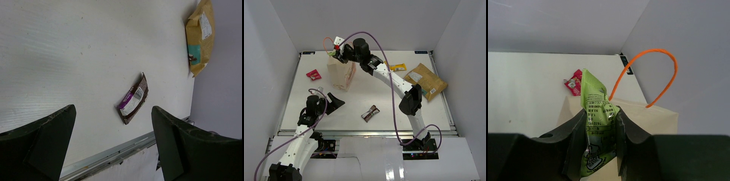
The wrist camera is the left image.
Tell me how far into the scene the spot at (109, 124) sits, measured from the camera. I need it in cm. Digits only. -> 31.1
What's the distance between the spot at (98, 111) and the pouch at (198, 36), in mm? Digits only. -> 491
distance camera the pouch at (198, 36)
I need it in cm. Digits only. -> 54.4
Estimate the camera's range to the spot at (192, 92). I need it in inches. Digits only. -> 28.7
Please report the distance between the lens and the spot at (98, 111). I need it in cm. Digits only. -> 28.3
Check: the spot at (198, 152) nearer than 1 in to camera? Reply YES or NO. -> NO
